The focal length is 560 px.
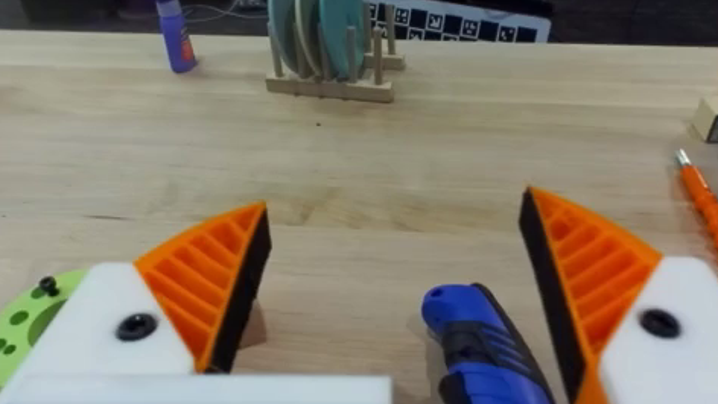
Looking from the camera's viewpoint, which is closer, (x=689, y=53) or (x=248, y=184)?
(x=248, y=184)

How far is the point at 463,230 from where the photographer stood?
0.404 metres

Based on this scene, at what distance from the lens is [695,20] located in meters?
2.001

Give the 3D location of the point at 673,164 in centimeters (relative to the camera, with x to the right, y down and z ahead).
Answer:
(26.1, -3.1, 45.1)

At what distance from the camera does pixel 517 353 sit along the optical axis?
0.940ft

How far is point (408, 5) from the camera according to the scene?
154.0cm

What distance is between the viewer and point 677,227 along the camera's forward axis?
39.8 centimetres

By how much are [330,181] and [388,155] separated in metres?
0.058

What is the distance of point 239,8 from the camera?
297.7 cm

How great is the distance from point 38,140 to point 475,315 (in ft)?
1.391

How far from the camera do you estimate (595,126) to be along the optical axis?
49.6 centimetres

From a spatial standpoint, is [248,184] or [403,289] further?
[248,184]

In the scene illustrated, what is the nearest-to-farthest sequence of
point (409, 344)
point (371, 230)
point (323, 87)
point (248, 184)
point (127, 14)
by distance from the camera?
point (409, 344)
point (371, 230)
point (248, 184)
point (323, 87)
point (127, 14)

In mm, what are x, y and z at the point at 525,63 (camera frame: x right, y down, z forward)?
(180, -151, 589)

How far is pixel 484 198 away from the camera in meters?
0.428

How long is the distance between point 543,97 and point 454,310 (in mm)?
306

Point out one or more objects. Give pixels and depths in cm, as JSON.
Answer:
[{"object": "dish rack", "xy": [327, 37], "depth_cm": 50.1}, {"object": "blue screwdriver", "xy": [499, 378], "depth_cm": 27.4}]

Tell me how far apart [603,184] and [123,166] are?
39.4cm
